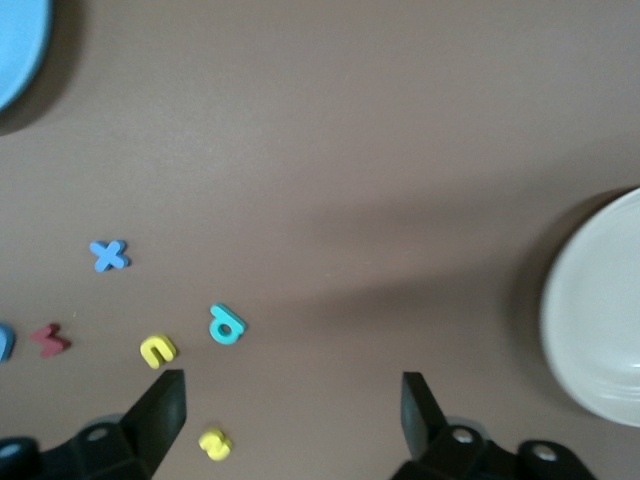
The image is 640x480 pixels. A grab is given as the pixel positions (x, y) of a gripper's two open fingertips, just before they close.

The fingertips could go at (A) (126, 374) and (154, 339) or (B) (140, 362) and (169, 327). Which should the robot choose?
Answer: B

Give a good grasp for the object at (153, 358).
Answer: [[139, 359], [181, 336]]

